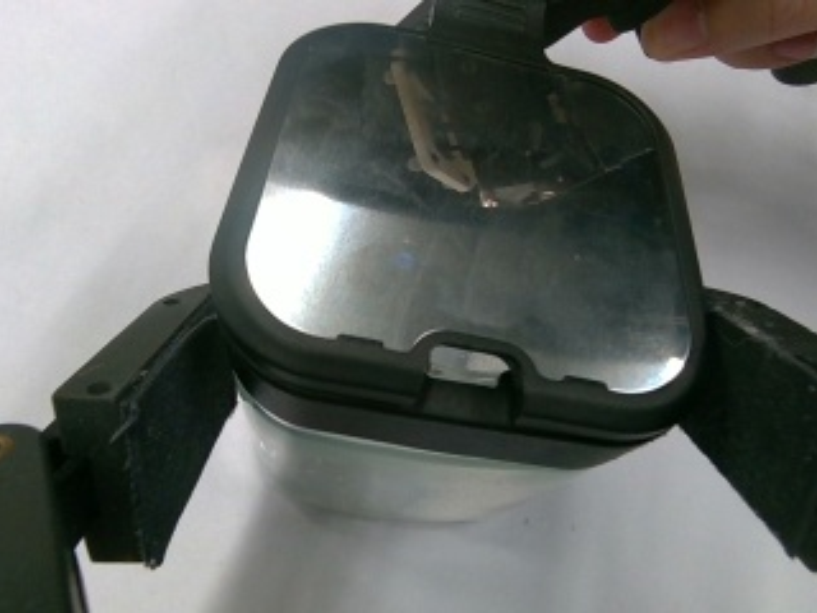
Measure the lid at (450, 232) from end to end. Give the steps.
Physical size ≈ 7.1 cm
Edge pixels: (234, 186), (699, 285)
Size in pixels = √((699 − 234)² + (285 − 186)²) = 475 px
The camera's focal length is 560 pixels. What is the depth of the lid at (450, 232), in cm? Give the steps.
Distance from the camera = focal length × physical size / size in pixels = 560 × 7.1 / 475 = 8.4 cm
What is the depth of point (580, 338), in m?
0.076
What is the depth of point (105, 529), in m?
0.070
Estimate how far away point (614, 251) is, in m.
0.085
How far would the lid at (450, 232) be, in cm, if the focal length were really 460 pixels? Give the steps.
Distance from the camera = focal length × physical size / size in pixels = 460 × 7.1 / 475 = 6.9 cm
